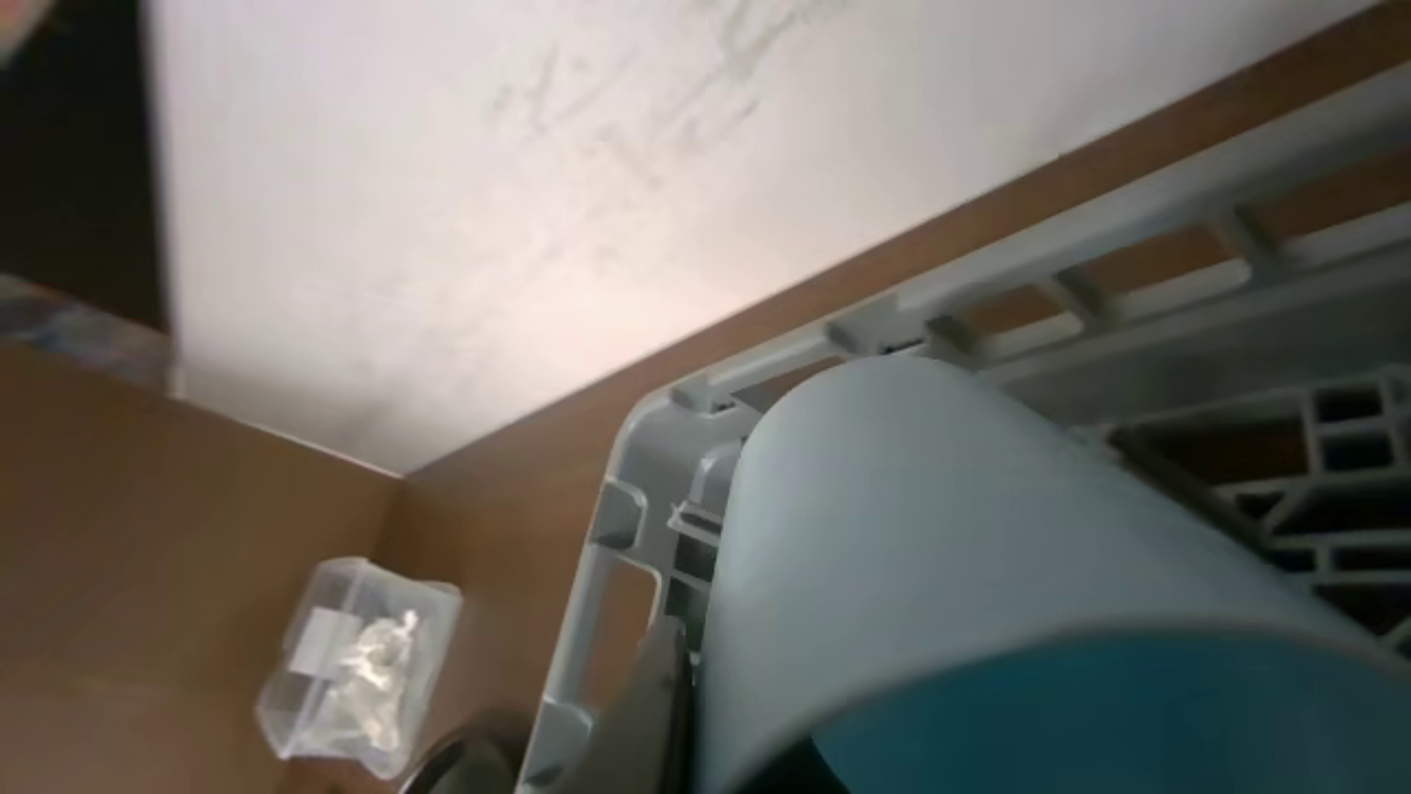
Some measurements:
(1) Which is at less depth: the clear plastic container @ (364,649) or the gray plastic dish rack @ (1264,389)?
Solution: the gray plastic dish rack
